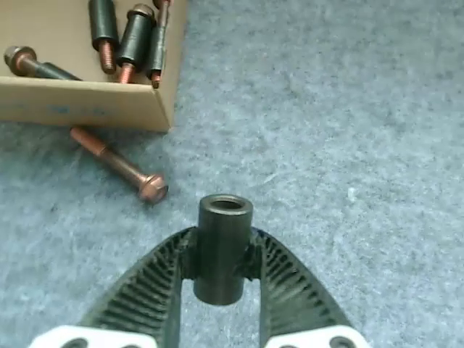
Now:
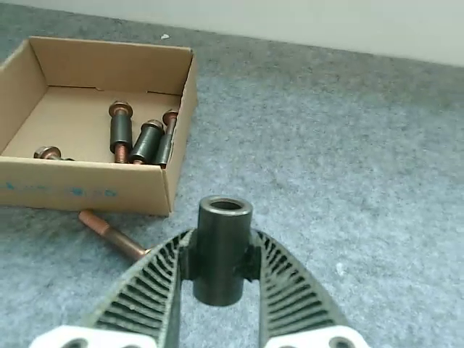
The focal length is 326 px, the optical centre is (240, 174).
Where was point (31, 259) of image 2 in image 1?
[29, 181]
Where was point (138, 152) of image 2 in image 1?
[126, 53]
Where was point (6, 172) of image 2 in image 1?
out of view
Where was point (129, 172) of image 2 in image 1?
[117, 93]
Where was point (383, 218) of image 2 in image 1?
[408, 135]
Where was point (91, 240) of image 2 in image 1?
[88, 160]
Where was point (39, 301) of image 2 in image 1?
[47, 225]
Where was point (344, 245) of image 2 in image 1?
[359, 167]
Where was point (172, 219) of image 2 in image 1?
[172, 135]
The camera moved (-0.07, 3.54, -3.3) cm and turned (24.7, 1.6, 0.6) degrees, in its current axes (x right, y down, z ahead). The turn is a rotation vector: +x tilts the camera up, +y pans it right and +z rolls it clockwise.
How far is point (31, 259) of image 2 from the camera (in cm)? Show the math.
In image 1: (29, 181)
Lens distortion: small
With the camera's turn undone = (29, 181) rotated by (-24.7, -1.6, -0.6) degrees = (-9, 337)
Disparity in y = 337 − 259 = 78 px
Pixels from centre = 337 − 174 = 163 px
Depth = (focal length × move down − pixels from centre × move ahead) ÷ disparity = (326 × 3.54 − 163 × (-3.3)) ÷ 78 = (1154.04 − (-537.9)) ÷ 78 = 1691.94 ÷ 78 = 21.7 cm
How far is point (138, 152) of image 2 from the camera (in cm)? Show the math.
In image 1: (126, 53)
Lens distortion: small
With the camera's turn undone = (126, 53) rotated by (-24.7, -1.6, -0.6) degrees = (122, 199)
Disparity in y = 199 − 152 = 47 px
Pixels from centre = 199 − 174 = 25 px
Depth = (focal length × move down − pixels from centre × move ahead) ÷ disparity = (326 × 3.54 − 25 × (-3.3)) ÷ 47 = (1154.04 − (-82.5)) ÷ 47 = 1236.54 ÷ 47 = 26.3 cm
